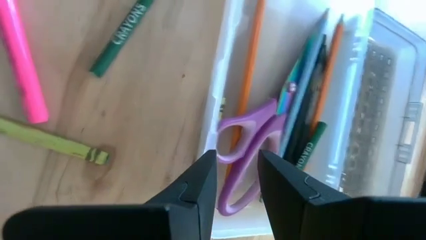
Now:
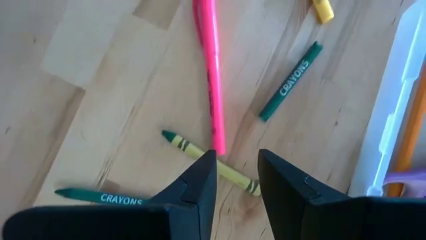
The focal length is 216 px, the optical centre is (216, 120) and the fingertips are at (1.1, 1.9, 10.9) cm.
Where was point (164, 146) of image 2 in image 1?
out of view
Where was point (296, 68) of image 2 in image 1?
[129, 12]
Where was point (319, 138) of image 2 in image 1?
[167, 91]
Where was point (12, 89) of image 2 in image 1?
out of view
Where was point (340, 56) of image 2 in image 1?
[180, 2]
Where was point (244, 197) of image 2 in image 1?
[87, 169]
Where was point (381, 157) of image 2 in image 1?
[215, 101]
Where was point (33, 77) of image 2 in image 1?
out of view
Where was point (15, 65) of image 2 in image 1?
out of view
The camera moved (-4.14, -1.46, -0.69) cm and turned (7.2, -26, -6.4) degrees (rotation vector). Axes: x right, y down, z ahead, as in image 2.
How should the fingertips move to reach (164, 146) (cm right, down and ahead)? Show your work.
Same point in image 1: out of view, so can't triangulate
Estimated depth ≈ 16.8 cm
Right of the camera = (x - centre x) × depth / focal length = (164 - 216) × 16.8 / 216 = -4.0 cm
Down from the camera = (y - centre y) × depth / focal length = (146 - 120) × 16.8 / 216 = 2.0 cm
From the fingertips = (right, down, depth) - fingertips = (-4.0, 2.0, 16.8) - (1.1, 1.9, 10.9) = (-5.1, 0.1, 5.9) cm
Between the fingers? no
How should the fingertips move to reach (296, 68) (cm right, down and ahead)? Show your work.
Same point in image 1: (129, 12)
Lens distortion: small
Corrected for the turn = (129, 12) rotated by (-7.2, 26, 6.4) degrees = (243, 47)
Disparity in x = 243 - 296 = -53 px
Pixels from centre = 243 - 216 = 27 px
Depth = (focal length × move right - pixels from centre × move ahead) / disparity = (216 × (-4.14) - 27 × (-0.69)) / (-53) = (-894.24 - (-18.63)) / (-53) = -875.61 / (-53) = 16.5 cm
Right of the camera = (x - centre x) × depth / focal length = (296 - 216) × 16.5 / 216 = 6.1 cm
Down from the camera = (y - centre y) × depth / focal length = (68 - 120) × 16.5 / 216 = -4.0 cm
From the fingertips = (right, down, depth) - fingertips = (6.1, -4.0, 16.5) - (1.1, 1.9, 10.9) = (5.0, -5.9, 5.6) cm
Between the fingers? no
